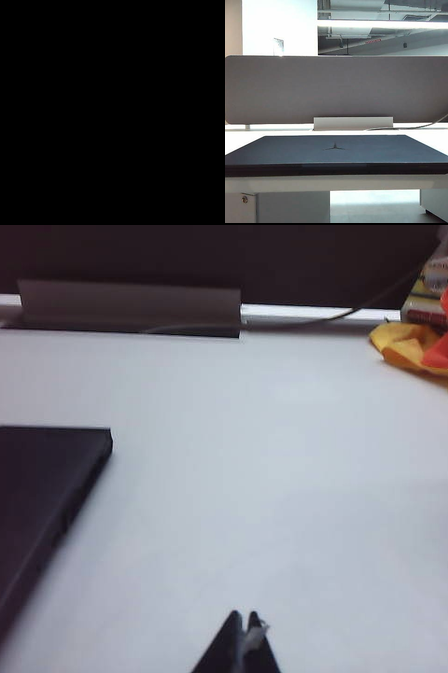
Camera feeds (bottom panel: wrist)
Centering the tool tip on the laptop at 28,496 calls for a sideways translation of 0.17 m to the left.
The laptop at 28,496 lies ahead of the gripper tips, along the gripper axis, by 0.17 m.
